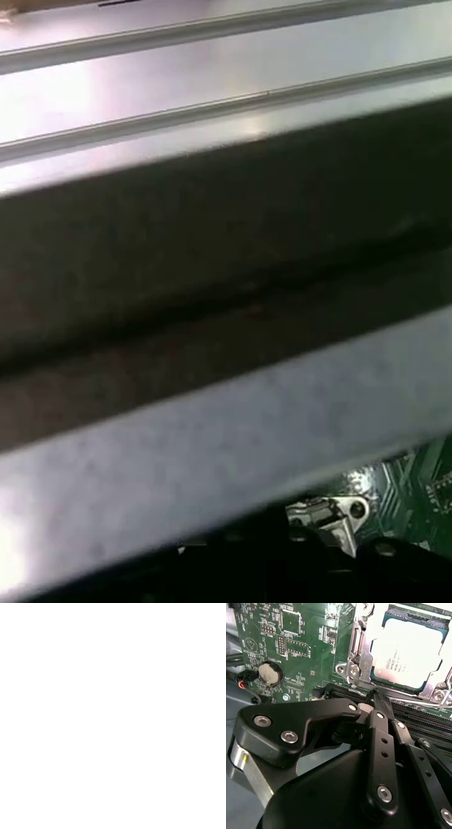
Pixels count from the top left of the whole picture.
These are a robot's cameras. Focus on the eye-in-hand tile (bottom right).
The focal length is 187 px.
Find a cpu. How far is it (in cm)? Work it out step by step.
Location: (412, 649)
Edge pixels: (375, 643), (438, 664)
Size in pixels = √((438 − 375)² + (664 − 643)²) = 66 px
Physical size ≈ 4.8 cm
Distance = focal length × physical size / size in pixels = 187 × 4.8 / 66 = 13.6 cm
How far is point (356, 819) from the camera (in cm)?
6.1
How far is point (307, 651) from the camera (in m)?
0.157
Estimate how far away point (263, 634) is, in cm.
15.8
